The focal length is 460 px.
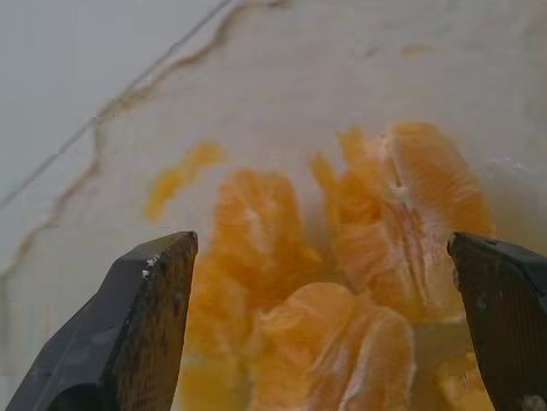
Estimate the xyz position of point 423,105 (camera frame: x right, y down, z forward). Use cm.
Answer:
(5.1, -3.4, 15.6)

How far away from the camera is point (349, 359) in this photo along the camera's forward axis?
0.331ft

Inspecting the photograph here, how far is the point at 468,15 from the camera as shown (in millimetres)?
160

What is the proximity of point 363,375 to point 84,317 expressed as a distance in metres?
0.062

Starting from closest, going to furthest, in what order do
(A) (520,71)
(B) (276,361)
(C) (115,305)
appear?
(C) (115,305)
(B) (276,361)
(A) (520,71)

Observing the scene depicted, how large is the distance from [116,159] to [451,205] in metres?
0.126

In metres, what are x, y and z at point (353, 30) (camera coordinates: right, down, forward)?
(0.030, -0.065, 0.170)

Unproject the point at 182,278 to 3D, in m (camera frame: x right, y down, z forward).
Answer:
(-0.018, 0.015, 0.091)

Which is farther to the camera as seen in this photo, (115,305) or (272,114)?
(272,114)

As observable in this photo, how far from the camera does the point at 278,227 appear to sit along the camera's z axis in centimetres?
13.2

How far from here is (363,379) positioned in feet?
0.326

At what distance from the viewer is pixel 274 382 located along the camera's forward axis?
108mm

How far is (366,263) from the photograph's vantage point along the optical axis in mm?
124

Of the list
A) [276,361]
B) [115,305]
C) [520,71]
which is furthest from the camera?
[520,71]

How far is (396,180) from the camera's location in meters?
0.123

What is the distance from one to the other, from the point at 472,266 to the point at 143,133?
0.443 feet

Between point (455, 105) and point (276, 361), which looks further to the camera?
point (455, 105)

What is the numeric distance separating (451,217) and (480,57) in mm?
67

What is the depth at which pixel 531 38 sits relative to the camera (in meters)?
0.152

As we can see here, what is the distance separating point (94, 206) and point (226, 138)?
58 mm

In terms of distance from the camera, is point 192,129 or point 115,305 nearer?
point 115,305

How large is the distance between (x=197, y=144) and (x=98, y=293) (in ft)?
0.364

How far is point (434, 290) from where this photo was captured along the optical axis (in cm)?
11.9
